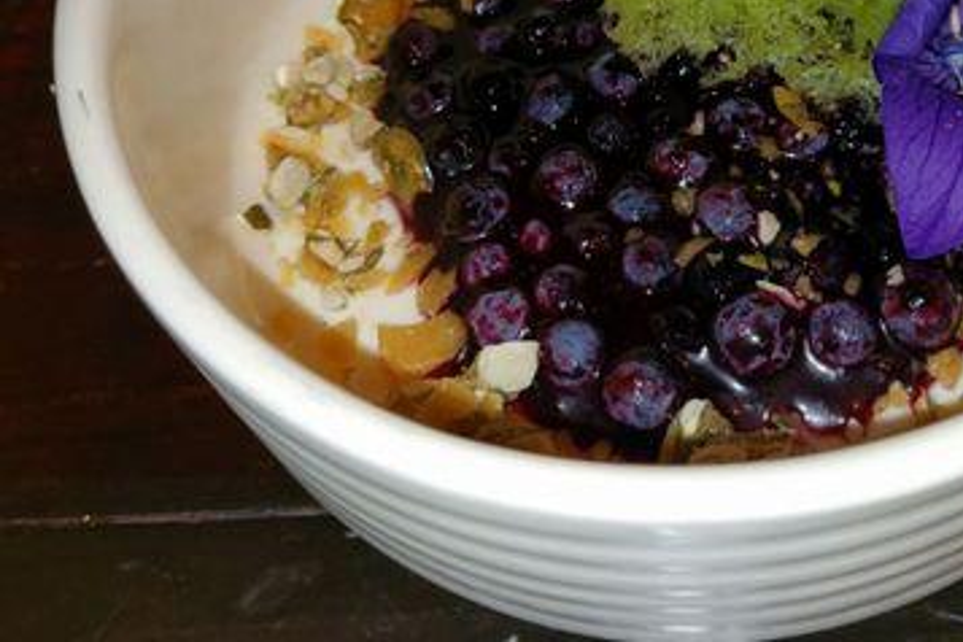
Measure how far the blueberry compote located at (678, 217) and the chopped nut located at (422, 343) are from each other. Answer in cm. roughly 3.2cm
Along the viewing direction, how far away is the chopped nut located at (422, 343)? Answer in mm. roughly 309mm
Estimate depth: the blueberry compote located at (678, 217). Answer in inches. roughly 12.3in
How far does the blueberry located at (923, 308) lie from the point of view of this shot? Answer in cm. roughly 30.3cm
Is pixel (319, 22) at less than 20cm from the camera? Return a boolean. false
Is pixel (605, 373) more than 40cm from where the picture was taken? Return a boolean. false
